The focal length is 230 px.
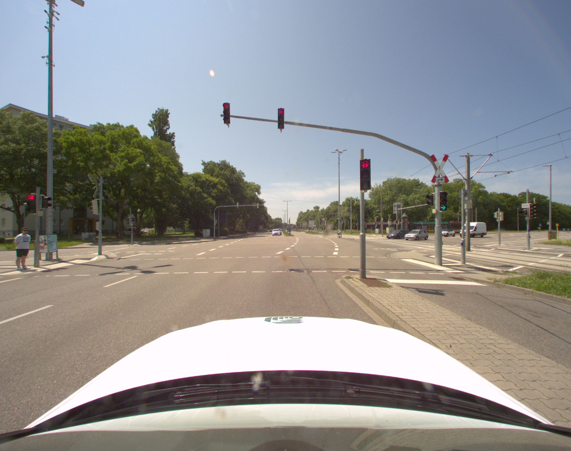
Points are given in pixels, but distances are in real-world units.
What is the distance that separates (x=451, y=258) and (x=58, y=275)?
59.6ft

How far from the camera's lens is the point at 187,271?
329 inches

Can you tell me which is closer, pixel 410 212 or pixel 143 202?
pixel 143 202

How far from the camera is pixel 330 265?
9.54 meters

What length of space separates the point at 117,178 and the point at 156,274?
27.9 metres

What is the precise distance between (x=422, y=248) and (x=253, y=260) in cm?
1599

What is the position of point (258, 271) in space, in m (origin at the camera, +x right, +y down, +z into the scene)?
(-0.95, 1.59, 8.11)

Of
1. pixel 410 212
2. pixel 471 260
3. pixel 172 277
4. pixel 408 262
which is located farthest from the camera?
pixel 410 212

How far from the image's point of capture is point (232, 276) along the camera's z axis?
295 inches

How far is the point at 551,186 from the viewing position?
27.0 metres

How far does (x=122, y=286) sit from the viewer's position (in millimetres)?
6289

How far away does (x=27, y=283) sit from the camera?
6992 mm

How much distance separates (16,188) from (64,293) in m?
35.5

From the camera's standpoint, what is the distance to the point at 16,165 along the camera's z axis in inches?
1100

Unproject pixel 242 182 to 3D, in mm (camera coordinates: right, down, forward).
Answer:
(-10416, -10219, 55877)

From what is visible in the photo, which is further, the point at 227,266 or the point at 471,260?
the point at 471,260

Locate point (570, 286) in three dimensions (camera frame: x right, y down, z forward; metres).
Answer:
(6.63, 1.42, 5.64)

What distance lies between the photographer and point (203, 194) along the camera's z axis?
3857 cm

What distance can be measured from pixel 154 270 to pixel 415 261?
37.4ft

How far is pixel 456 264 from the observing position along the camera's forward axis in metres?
10.7

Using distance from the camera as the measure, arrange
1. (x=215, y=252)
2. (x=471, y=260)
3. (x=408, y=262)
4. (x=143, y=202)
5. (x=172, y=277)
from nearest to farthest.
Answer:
(x=172, y=277) → (x=408, y=262) → (x=471, y=260) → (x=215, y=252) → (x=143, y=202)

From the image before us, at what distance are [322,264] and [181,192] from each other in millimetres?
32385

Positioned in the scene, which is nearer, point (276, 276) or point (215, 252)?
point (276, 276)
